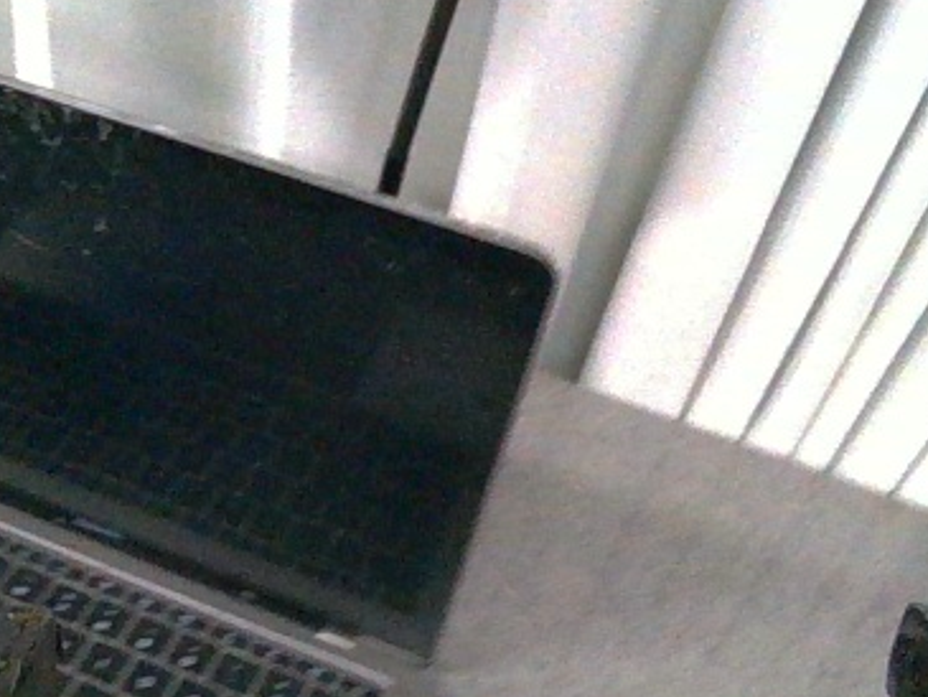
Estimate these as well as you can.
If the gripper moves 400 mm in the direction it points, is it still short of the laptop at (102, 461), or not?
no

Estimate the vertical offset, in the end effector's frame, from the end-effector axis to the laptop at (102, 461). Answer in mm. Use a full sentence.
The gripper's vertical error to the laptop at (102, 461), expressed in its own frame, is 148 mm down.

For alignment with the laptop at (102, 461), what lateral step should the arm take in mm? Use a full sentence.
The lateral offset of the laptop at (102, 461) from the gripper fingertips is 117 mm left.

